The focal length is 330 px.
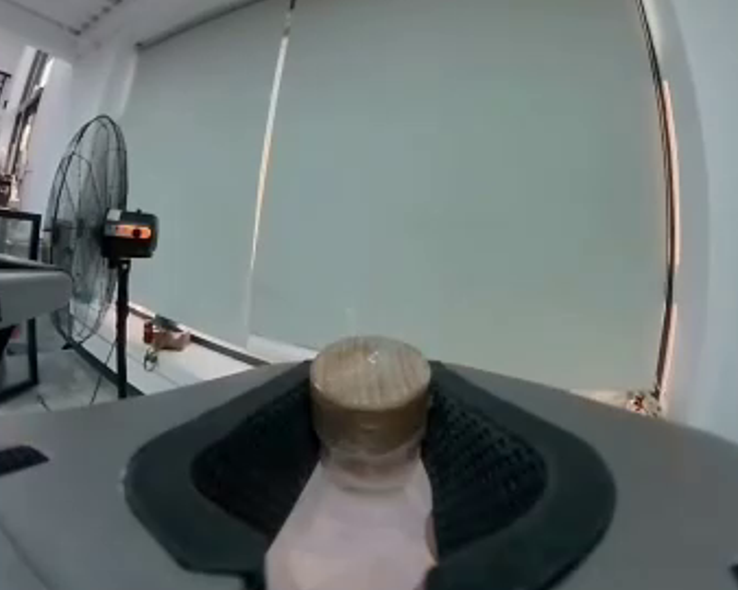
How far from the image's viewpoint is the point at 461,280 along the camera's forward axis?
1225mm

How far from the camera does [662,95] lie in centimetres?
83.3

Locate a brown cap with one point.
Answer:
(374,381)

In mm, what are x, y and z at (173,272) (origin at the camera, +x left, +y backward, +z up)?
(1200, -1887, 91)

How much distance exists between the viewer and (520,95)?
103.5cm

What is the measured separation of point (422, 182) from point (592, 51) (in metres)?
0.884

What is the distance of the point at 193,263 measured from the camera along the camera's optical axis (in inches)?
70.77

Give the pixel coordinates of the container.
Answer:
(343,571)

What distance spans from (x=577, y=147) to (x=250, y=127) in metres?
1.573

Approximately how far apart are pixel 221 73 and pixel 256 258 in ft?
3.978

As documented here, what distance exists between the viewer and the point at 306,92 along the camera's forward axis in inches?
54.60

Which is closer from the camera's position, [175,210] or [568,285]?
[568,285]

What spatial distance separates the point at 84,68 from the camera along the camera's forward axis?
214.4cm

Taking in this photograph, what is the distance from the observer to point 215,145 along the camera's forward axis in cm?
166.2

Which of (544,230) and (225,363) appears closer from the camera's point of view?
(544,230)

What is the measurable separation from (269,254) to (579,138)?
56.15 inches

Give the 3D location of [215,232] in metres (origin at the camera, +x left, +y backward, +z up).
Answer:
(0.848, -1.701, 0.310)

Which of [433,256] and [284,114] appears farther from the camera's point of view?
[284,114]

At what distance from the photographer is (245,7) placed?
151.2 cm
